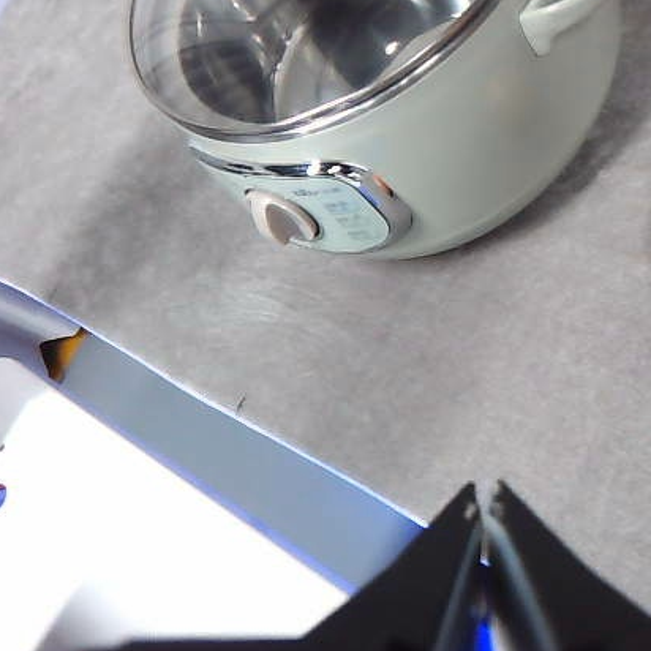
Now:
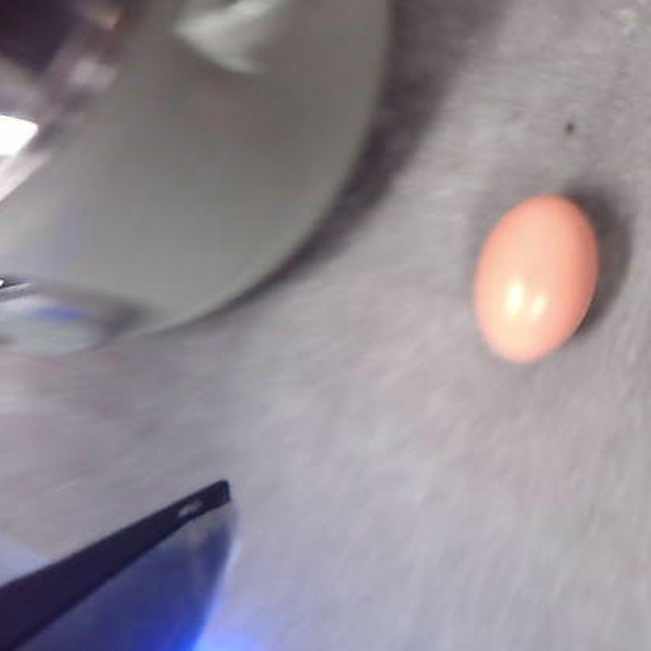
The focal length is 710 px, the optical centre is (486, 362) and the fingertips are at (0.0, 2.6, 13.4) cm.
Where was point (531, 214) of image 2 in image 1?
out of view
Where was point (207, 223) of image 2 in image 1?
[484, 160]
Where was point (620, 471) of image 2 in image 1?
out of view
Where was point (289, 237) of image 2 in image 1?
[523, 196]
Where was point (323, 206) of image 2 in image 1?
[549, 179]
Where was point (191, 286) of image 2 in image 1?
[455, 212]
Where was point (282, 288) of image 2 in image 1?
[498, 244]
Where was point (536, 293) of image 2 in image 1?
out of view
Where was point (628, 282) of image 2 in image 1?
out of view
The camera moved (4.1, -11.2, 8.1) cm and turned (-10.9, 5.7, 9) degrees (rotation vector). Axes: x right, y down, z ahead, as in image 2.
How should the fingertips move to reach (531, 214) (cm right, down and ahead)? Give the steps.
Match in image 1: out of view, so can't triangulate
Depth ≈ 25.1 cm
Right of the camera = (x - centre x) · depth / focal length = (531 - 486) · 25.1 / 710 = 1.6 cm
Down from the camera = (y - centre y) · depth / focal length = (214 - 362) · 25.1 / 710 = -5.2 cm
From the fingertips = (right, down, depth) - fingertips = (1.6, -5.2, 25.1) - (0.0, 2.6, 13.4) = (1.6, -7.8, 11.7) cm
Between the fingers? no
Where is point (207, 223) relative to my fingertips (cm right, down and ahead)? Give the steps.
Match in image 1: (484, 160)
Lens distortion: small
Corrected for the turn = (484, 160) rotated by (10.9, -5.7, -9) degrees = (365, 11)
Parallax in y = 11 - 223 = -212 px
Pixels from centre = 11 - 362 = -351 px
Depth = (focal length · move down - pixels from centre · move ahead) / parallax = (710 · (-11.2) - (-351) · 8.1) / (-212) = (-7952 - (-2843.1)) / (-212) = -5108.9 / (-212) = 24.1 cm
Right of the camera = (x - centre x) · depth / focal length = (207 - 486) · 24.1 / 710 = -9.5 cm
Down from the camera = (y - centre y) · depth / focal length = (223 - 362) · 24.1 / 710 = -4.7 cm
From the fingertips = (right, down, depth) - fingertips = (-9.5, -4.7, 24.1) - (0.0, 2.6, 13.4) = (-9.5, -7.3, 10.7) cm
Between the fingers? no
